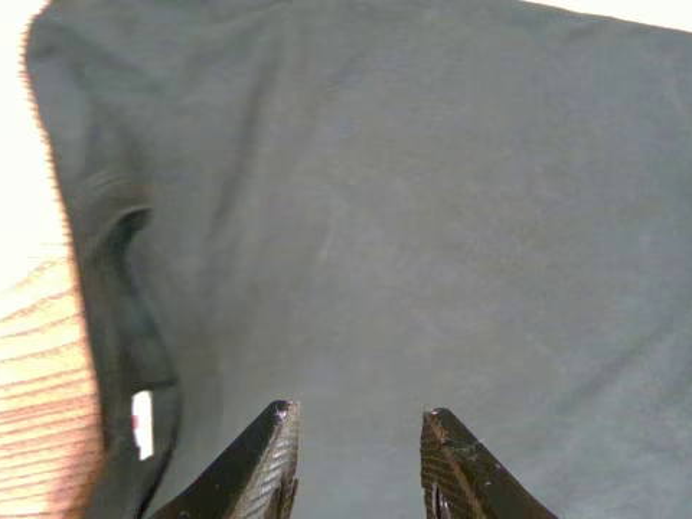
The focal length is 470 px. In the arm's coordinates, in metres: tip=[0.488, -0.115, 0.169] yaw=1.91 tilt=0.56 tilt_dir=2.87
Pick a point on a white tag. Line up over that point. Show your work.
White tag: at (142, 404)
Going straight down, the gripper lands at: (255, 320)
Gap right in the picture ≈ -0.056 m
Gap up in the picture ≈ -0.043 m
Picture right, in the arm's axes = (cos(yaw), sin(yaw)) = (cos(1.91), sin(1.91)) = (-0.333, 0.943)
Picture up, in the arm's axes = (-sin(yaw), cos(yaw)) = (-0.943, -0.333)
Move = gap right × picture right + gap up × picture up = -0.056 × (-0.333, 0.943) + (-0.043) × (-0.943, -0.333) = (0.059, -0.038) m
Target = tip + move = (0.488, -0.115) + (0.059, -0.038) = (0.547, -0.153) m
Length of the move = √(0.059² + (-0.038)²) = 0.070 m
Lined up already (within 0.02 m)? 0.070 ≥ 0.02, so no
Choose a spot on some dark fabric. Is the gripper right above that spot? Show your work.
Dark fabric: at (405, 193)
Going straight down, the gripper lands at: (255, 320)
Gap right in the picture ≈ 0.089 m
Gap up in the picture ≈ 0.074 m
Picture right, in the arm's axes = (cos(yaw), sin(yaw)) = (cos(1.91), sin(1.91)) = (-0.333, 0.943)
Picture up, in the arm's axes = (-sin(yaw), cos(yaw)) = (-0.943, -0.333)
Move = gap right × picture right + gap up × picture up = 0.089 × (-0.333, 0.943) + 0.074 × (-0.943, -0.333) = (-0.099, 0.059) m
Target = tip + move = (0.488, -0.115) + (-0.099, 0.059) = (0.389, -0.056) m
Length of the move = √((-0.099)² + 0.059²) = 0.115 m
Lined up (within 0.02 m)? 0.115 ≥ 0.02, so no
